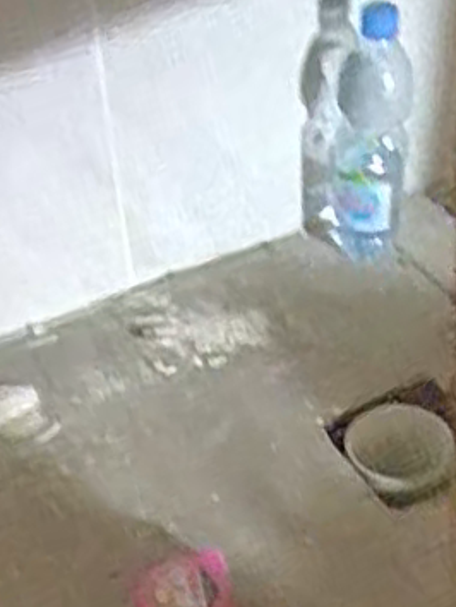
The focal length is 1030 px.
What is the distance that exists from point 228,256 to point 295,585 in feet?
1.315

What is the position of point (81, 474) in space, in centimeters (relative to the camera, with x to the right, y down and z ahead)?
(-11.8, 13.8, 83.8)

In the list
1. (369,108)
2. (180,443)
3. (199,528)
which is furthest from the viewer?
(369,108)

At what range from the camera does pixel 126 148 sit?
37.83 inches

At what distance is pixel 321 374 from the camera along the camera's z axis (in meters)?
0.900

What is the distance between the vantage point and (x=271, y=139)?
102.7 centimetres

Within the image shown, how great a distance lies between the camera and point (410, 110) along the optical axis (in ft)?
3.087

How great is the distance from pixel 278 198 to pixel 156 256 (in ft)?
0.456

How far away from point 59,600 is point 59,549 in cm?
4.5

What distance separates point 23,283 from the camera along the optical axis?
97.0 centimetres

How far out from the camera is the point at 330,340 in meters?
0.936

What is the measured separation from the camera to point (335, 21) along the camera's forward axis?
966 mm

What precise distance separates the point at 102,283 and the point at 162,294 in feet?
0.185

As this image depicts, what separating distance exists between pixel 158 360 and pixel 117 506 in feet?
0.498

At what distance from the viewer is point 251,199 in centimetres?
104.0

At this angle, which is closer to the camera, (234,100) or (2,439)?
(2,439)

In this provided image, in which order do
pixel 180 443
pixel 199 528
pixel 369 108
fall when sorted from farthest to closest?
pixel 369 108, pixel 180 443, pixel 199 528

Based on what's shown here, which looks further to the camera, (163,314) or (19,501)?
(163,314)

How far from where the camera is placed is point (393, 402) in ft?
2.842

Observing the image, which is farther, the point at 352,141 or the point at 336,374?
the point at 352,141

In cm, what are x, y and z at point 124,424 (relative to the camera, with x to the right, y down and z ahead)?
(-8.7, 10.2, 87.2)

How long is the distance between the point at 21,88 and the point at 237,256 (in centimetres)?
27.2

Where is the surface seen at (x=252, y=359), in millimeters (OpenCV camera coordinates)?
(22, 50, 926)
